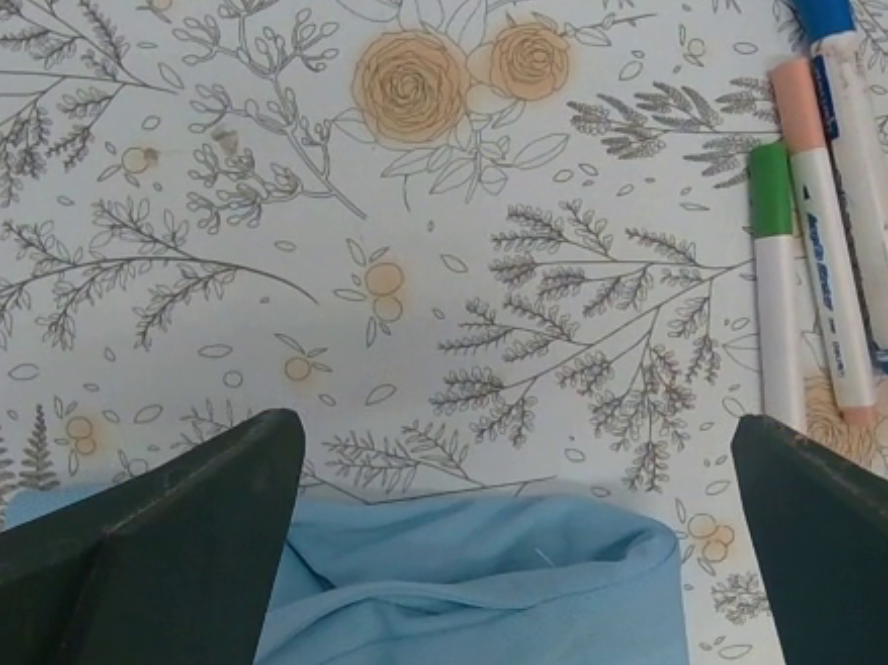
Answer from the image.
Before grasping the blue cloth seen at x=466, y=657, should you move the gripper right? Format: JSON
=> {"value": false}
